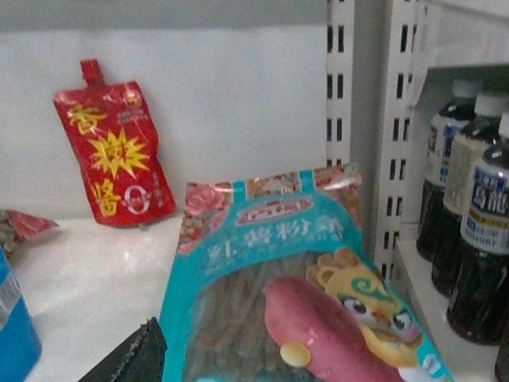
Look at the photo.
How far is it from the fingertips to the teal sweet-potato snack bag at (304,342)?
21.2 centimetres

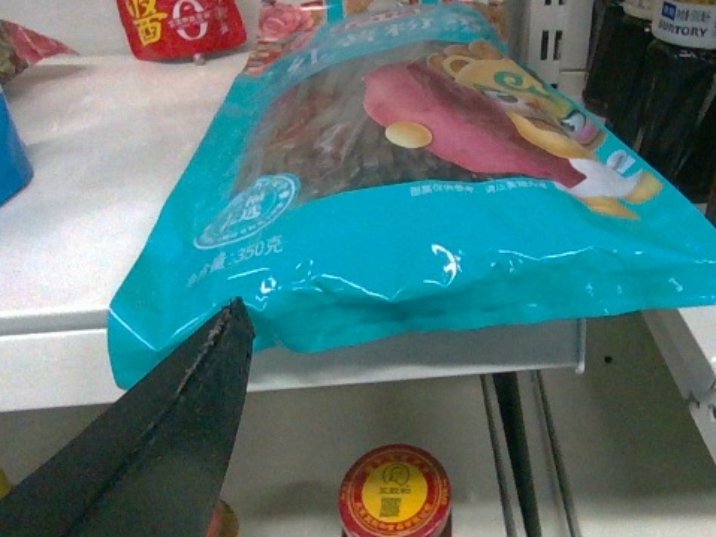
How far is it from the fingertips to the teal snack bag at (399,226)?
10.5 centimetres

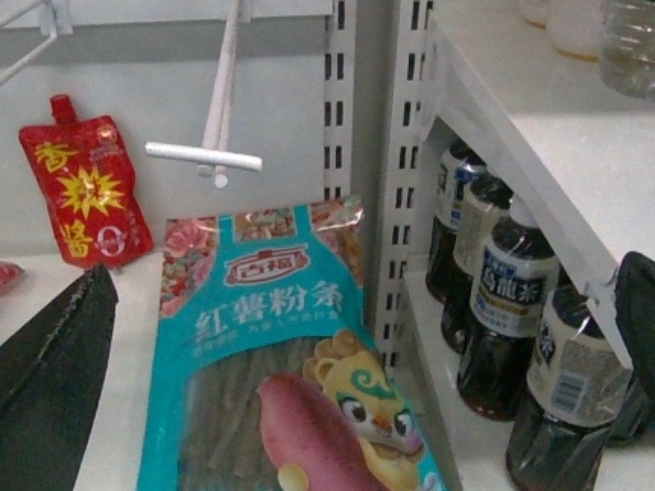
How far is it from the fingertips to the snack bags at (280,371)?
36.3 centimetres

